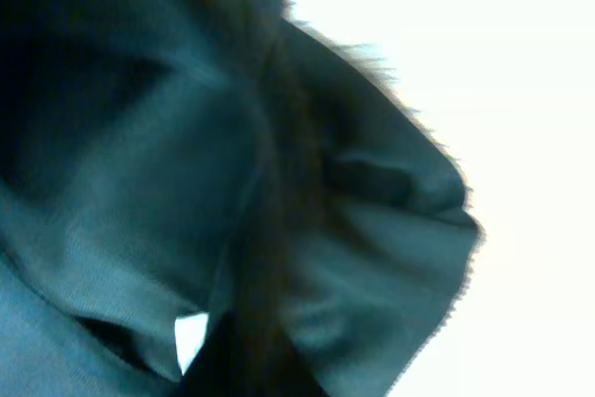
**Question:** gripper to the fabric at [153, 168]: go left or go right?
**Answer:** For the fabric at [153, 168], it's left.

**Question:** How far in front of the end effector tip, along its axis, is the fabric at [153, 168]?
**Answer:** It's 5.8 centimeters.

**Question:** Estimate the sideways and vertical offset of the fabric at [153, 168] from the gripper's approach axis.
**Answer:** Move the gripper 3.5 centimeters left and 2.1 centimeters up.

